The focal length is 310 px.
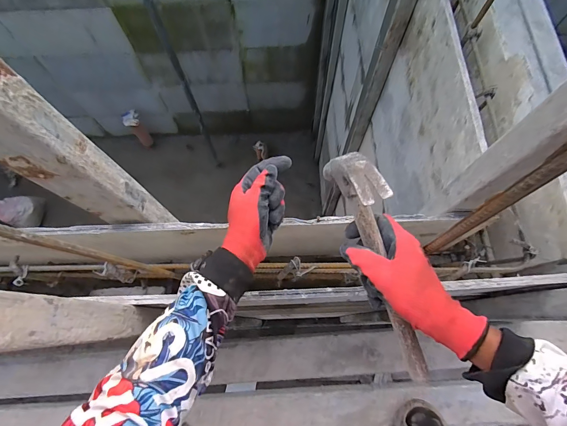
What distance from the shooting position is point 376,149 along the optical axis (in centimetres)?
111.1

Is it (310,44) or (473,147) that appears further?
(310,44)

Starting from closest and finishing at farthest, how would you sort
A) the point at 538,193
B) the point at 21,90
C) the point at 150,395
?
the point at 21,90 < the point at 150,395 < the point at 538,193

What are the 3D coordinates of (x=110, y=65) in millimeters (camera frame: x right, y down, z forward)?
(-1198, -1020, 2176)

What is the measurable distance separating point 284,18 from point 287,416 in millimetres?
1990

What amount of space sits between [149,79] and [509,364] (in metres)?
2.612

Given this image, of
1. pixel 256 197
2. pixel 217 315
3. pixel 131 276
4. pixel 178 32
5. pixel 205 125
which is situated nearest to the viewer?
pixel 217 315

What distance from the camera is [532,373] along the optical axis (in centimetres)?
26.8

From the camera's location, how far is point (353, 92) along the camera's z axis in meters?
1.436

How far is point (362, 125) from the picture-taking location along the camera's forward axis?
121.8cm

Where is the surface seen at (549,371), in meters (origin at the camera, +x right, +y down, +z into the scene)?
(0.227, 0.134, 0.268)

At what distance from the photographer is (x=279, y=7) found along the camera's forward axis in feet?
5.917

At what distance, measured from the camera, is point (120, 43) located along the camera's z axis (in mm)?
2048

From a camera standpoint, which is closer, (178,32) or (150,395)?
(150,395)

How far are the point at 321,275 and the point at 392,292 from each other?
1.018 ft

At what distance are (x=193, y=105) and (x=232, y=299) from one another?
1.999 m

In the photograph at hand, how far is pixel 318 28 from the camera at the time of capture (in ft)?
6.250

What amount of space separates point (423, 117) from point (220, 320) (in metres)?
0.667

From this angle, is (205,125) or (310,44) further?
(205,125)

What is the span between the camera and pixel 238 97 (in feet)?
8.141

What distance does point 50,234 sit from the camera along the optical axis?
0.502 m

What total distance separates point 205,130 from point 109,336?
94.96 inches

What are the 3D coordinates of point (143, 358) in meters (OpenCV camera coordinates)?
(-0.146, 0.153, 0.330)
